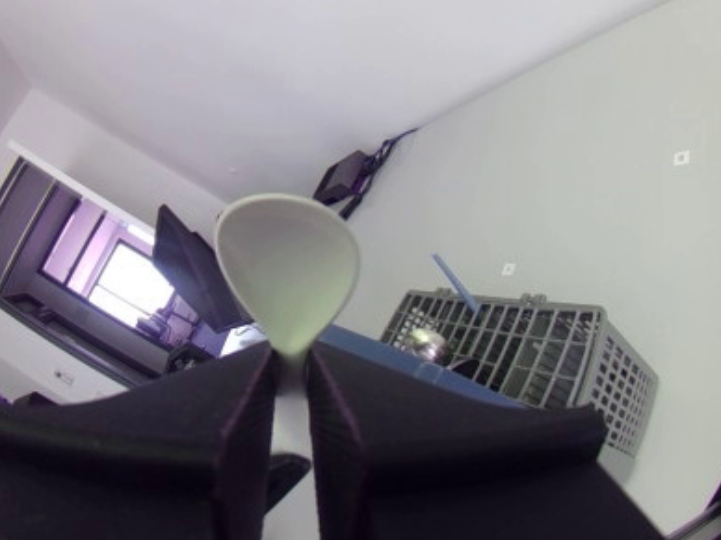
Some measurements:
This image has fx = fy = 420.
Tell me how much more distant point column 80, row 320 is than point column 498, row 262.
a) 251 centimeters b) 382 centimeters
a
quick check: point column 296, row 147 or point column 296, row 69 closer to cam?
a) point column 296, row 147 b) point column 296, row 69
b
Guess how far point column 287, row 175 is from the lens.
a) 169 centimeters b) 299 centimeters c) 54 centimeters d) 95 centimeters
a
